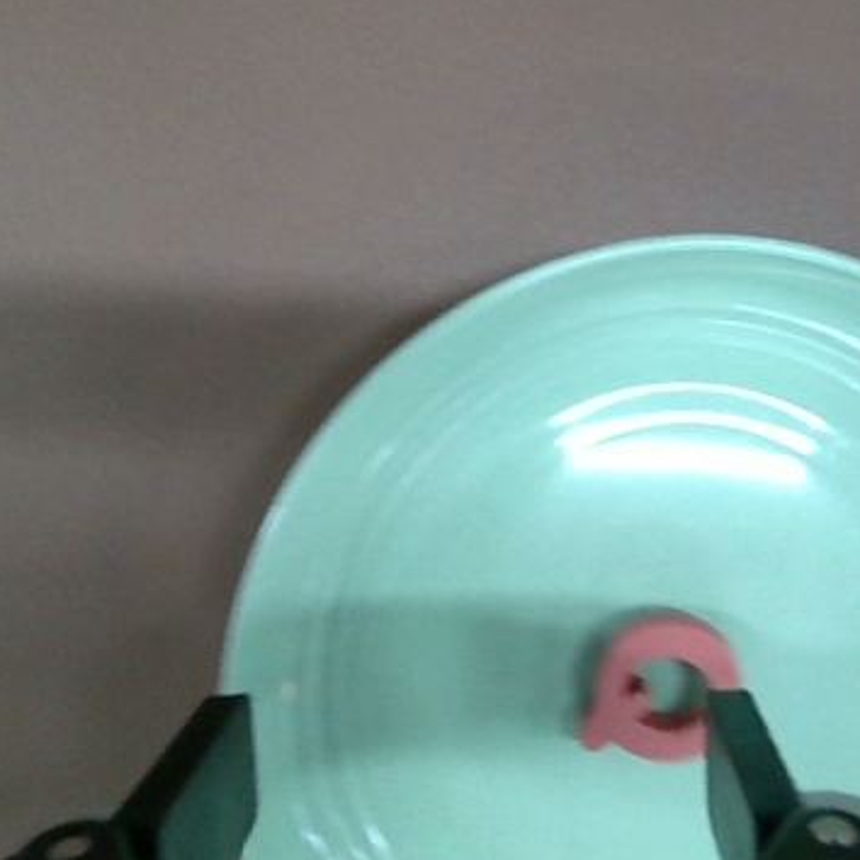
> Does the green plate @ x=732, y=523 sit on the left-hand side of the gripper in this picture? Return JSON.
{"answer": false}
> how far in front of the tool tip is the green plate @ x=732, y=523, along the approach
Measure in centimetres. Return JSON.
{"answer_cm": 5.1}
> Determine the vertical component, in the gripper camera image, of the green plate @ x=732, y=523's offset from the gripper's pointing line. Measure in centimetres. Return JSON. Use signs: + is down.
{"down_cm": -2.2}
